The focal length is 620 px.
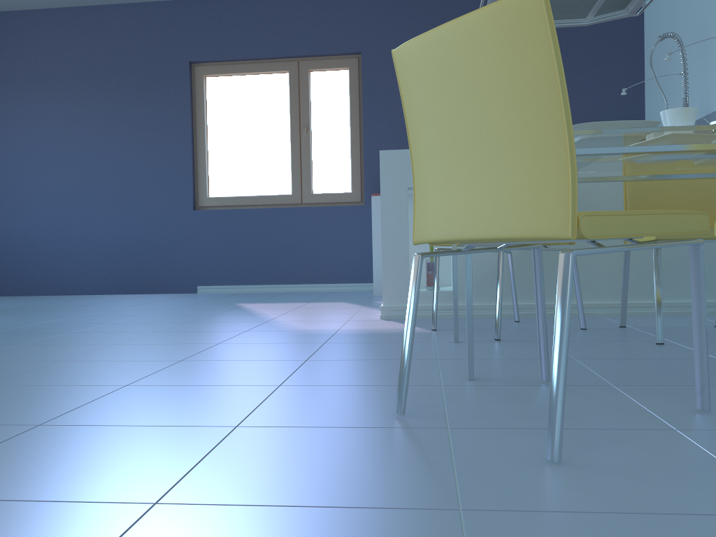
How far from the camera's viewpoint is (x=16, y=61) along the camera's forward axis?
5.43m

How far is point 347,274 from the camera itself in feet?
17.0

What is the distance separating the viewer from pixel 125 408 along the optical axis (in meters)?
1.30

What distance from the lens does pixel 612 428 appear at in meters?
1.08

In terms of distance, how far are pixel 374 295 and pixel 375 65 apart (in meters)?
1.95

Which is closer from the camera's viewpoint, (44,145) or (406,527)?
(406,527)

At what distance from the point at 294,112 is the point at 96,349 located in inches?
137

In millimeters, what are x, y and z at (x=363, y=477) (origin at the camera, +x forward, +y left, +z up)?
(873, -7, -295)

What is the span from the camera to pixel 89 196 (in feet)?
17.7

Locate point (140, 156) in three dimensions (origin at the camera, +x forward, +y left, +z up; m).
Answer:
(5.34, 1.87, 0.96)

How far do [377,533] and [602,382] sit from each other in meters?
0.94

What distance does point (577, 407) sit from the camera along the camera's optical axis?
4.05 feet

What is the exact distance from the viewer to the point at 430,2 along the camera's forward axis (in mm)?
5054

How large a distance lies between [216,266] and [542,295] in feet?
13.8

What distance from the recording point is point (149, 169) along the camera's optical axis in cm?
533

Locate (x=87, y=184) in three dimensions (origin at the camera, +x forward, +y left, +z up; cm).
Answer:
(540, 236, 73)

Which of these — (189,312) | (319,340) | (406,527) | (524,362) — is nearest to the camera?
(406,527)

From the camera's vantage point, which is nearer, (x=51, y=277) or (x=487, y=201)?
(x=487, y=201)

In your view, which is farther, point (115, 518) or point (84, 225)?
point (84, 225)

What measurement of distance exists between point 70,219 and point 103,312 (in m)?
2.14

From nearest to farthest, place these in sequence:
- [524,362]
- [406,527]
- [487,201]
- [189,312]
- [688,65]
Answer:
[406,527], [487,201], [524,362], [189,312], [688,65]

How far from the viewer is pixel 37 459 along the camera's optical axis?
98 centimetres

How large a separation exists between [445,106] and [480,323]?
1734 millimetres
